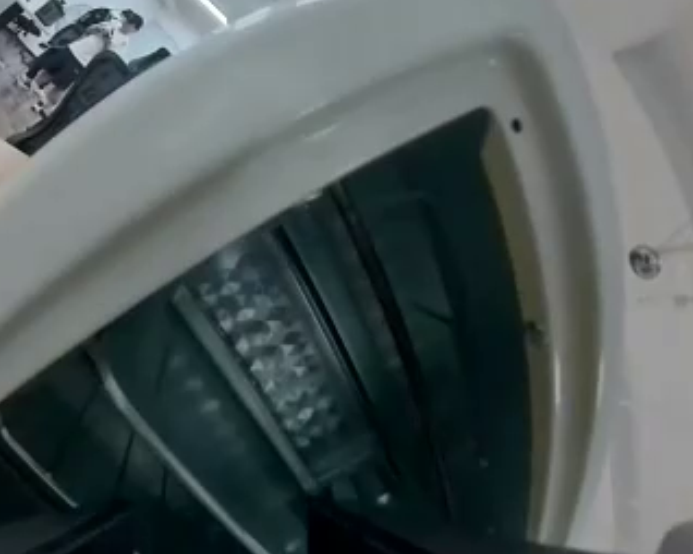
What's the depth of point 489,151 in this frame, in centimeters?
I'd say 7 centimeters.
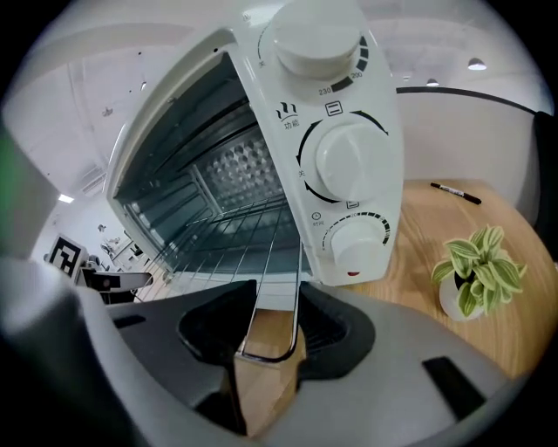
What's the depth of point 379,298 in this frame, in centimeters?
I'd say 12 centimeters.
